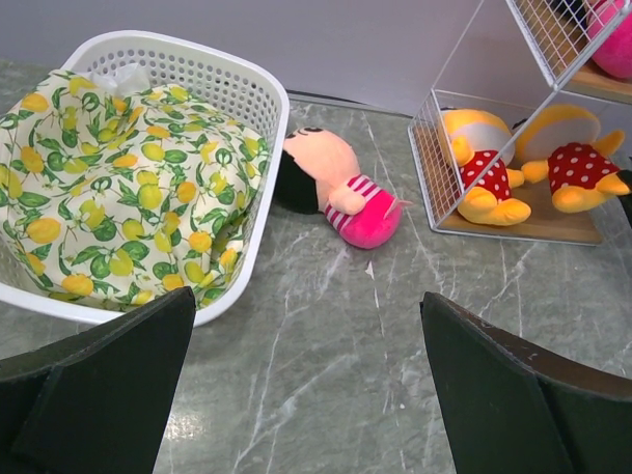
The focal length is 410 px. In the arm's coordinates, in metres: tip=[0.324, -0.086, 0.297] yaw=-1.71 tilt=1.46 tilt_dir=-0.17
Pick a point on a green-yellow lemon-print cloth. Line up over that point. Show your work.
Green-yellow lemon-print cloth: at (122, 196)
Where the gripper would land: (234, 427)
Gap right in the image ~ -0.131 m
Gap up in the image ~ 0.169 m
Image right, in the arm's axes = (cos(yaw), sin(yaw)) = (cos(-1.71), sin(-1.71)) = (-0.139, -0.990)
Image up, in the arm's axes = (-sin(yaw), cos(yaw)) = (0.990, -0.139)
Move = gap right * image right + gap up * image up = -0.131 * (-0.139, -0.990) + 0.169 * (0.990, -0.139) = (0.186, 0.106) m
New position = tip + move = (0.324, -0.086) + (0.186, 0.106) = (0.510, 0.020) m
Length of the move = sqrt(0.186**2 + 0.106**2) = 0.214 m
Lined up to begin with (within 0.02 m)? 0.214 >= 0.02, so no
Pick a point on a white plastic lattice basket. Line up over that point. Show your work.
White plastic lattice basket: at (238, 87)
Where the gripper would land: (234, 427)
Gap right in the image ~ -0.055 m
Gap up in the image ~ 0.388 m
Image right, in the arm's axes = (cos(yaw), sin(yaw)) = (cos(-1.71), sin(-1.71)) = (-0.139, -0.990)
Image up, in the arm's axes = (-sin(yaw), cos(yaw)) = (0.990, -0.139)
Move = gap right * image right + gap up * image up = -0.055 * (-0.139, -0.990) + 0.388 * (0.990, -0.139) = (0.392, 0.001) m
New position = tip + move = (0.324, -0.086) + (0.392, 0.001) = (0.716, -0.085) m
Length of the move = sqrt(0.392**2 + 0.001**2) = 0.392 m
Lined up to begin with (within 0.02 m)? 0.392 >= 0.02, so no
